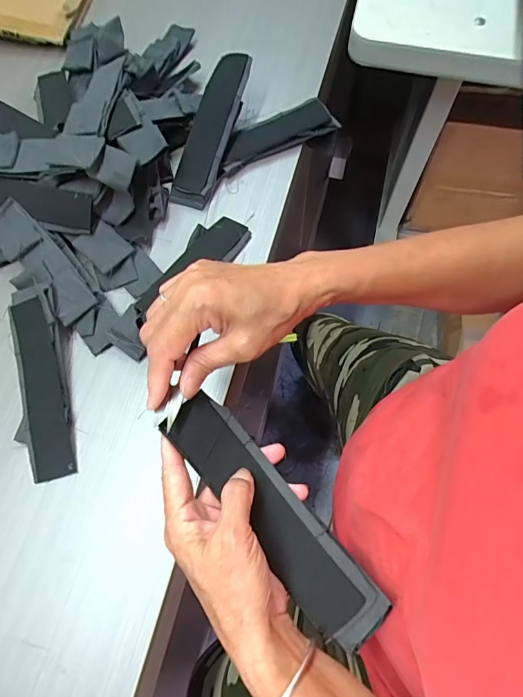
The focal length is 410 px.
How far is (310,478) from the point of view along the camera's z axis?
108.2 centimetres

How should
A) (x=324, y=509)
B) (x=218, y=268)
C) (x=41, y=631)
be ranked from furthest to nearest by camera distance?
1. (x=324, y=509)
2. (x=41, y=631)
3. (x=218, y=268)

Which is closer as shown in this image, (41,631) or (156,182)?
(41,631)

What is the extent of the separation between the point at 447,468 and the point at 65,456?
34.6 centimetres

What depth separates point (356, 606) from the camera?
273 mm

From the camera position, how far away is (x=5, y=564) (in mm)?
376

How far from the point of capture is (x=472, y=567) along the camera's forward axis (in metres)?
0.198

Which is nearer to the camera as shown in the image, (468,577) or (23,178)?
(468,577)

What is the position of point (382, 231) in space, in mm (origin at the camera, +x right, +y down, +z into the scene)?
(352, -338, 1179)

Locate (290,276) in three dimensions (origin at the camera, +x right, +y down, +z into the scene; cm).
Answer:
(2.0, -5.0, 28.1)

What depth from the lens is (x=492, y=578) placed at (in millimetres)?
188

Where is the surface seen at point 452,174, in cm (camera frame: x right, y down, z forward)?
(47.5, -43.2, 101.0)

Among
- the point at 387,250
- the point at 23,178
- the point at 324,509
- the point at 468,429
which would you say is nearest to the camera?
the point at 468,429

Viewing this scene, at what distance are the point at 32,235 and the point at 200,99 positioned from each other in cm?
26.7

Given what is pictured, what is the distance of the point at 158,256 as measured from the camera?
1.573 ft

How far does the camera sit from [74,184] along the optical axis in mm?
436

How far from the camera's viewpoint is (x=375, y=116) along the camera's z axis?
96.7 cm

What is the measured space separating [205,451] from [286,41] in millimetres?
846

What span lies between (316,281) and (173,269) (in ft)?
0.806

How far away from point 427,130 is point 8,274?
2.607ft

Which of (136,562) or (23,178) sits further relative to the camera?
(23,178)

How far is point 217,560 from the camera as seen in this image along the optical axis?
24.1 cm

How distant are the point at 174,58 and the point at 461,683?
716mm
